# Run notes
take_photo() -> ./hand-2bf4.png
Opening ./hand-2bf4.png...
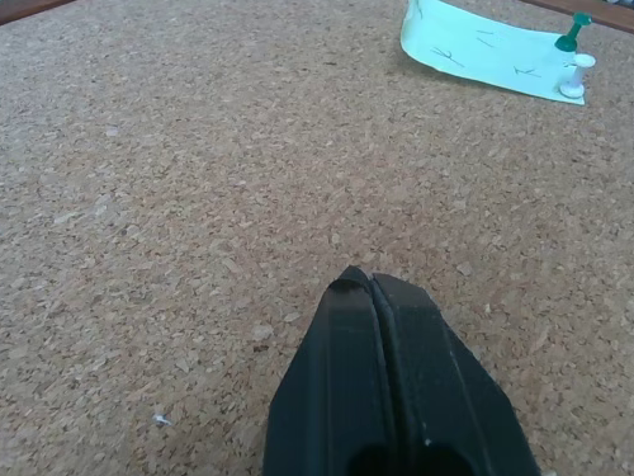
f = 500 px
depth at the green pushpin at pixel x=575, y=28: 18.3 centimetres.
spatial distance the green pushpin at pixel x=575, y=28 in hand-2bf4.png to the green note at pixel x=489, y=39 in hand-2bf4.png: 3.1 centimetres.
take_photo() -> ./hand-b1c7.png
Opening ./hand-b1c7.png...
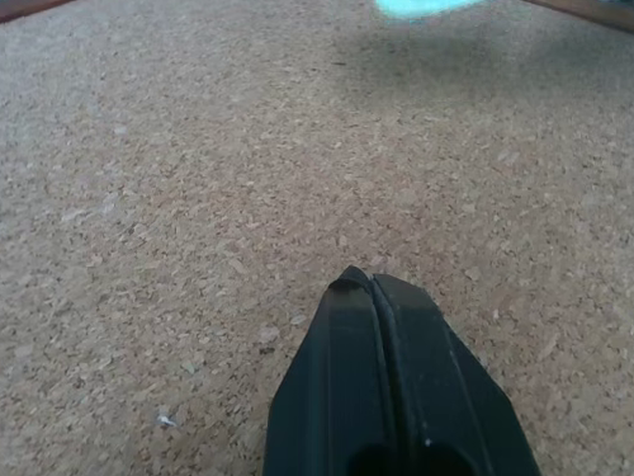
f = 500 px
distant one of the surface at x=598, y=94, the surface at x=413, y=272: The surface at x=598, y=94.
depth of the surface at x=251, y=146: 14.5 centimetres.
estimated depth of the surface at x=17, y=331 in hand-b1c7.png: 10.2 centimetres.
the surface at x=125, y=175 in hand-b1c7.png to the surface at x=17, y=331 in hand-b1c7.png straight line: 5.0 centimetres.
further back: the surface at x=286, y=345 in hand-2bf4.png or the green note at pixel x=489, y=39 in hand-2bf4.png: The green note at pixel x=489, y=39 in hand-2bf4.png.
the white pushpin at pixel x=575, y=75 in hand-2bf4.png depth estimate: 16.9 centimetres.
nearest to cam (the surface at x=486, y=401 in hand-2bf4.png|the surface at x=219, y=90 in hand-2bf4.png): The surface at x=486, y=401 in hand-2bf4.png.
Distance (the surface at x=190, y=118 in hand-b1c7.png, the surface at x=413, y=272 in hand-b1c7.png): 8.6 centimetres.
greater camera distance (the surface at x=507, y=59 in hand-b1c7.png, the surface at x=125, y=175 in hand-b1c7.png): The surface at x=507, y=59 in hand-b1c7.png.
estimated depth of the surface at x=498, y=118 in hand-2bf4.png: 15.7 centimetres.
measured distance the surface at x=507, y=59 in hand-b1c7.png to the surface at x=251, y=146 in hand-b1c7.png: 10.5 centimetres.
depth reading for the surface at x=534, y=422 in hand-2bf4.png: 9.0 centimetres.
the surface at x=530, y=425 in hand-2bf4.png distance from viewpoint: 9.0 centimetres.
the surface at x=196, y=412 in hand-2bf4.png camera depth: 9.1 centimetres.
